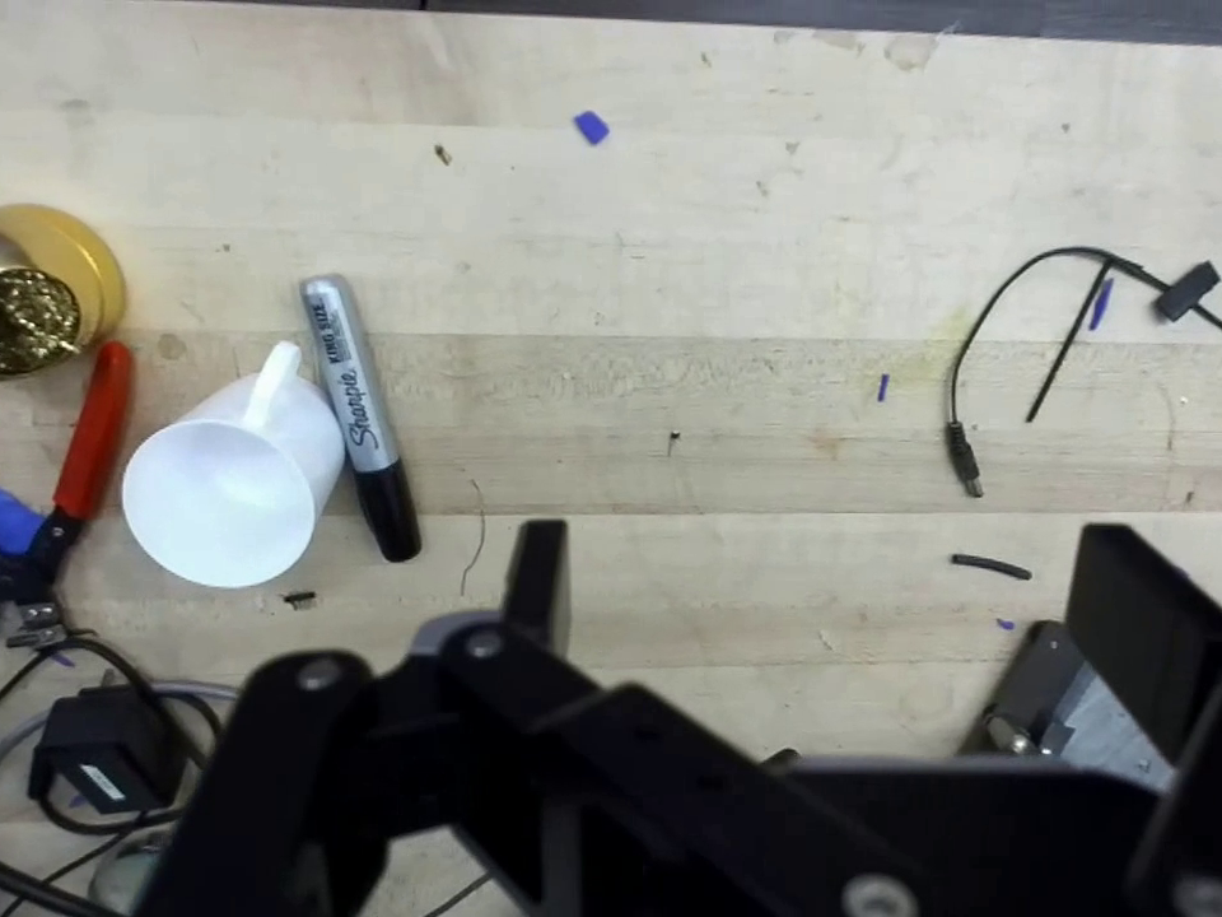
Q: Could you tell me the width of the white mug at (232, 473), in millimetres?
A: ~93 mm
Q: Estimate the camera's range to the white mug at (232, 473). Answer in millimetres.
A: ~365 mm
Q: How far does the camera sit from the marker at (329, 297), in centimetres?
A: ~40.6 cm
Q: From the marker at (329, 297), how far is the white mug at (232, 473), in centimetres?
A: ~8.9 cm
